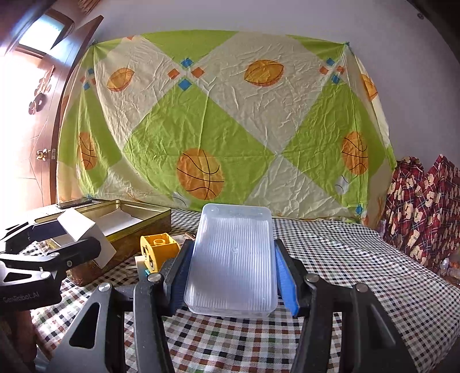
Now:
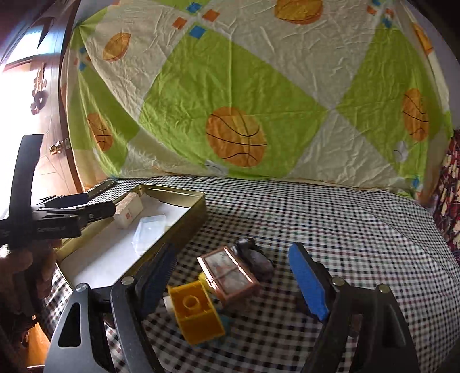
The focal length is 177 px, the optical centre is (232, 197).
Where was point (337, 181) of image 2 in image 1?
[283, 213]
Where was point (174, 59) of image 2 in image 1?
[163, 103]
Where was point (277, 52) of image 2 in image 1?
[240, 108]
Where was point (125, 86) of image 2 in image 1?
[119, 117]
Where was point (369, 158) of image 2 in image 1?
[311, 193]
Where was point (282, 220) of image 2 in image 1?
hidden
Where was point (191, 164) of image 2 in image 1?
[160, 196]
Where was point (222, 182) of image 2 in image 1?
[184, 212]
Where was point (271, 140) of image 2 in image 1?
[227, 178]
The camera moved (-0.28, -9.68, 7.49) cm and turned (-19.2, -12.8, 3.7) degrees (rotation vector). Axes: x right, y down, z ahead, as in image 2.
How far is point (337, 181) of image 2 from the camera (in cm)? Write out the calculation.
Same point in image 1: (283, 213)
Lens distortion: too large to triangulate
Estimated depth ≈ 41.9 cm
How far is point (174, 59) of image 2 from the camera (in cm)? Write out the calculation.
Same point in image 1: (163, 103)
Lens distortion: too large to triangulate
Estimated depth ≈ 34.3 cm
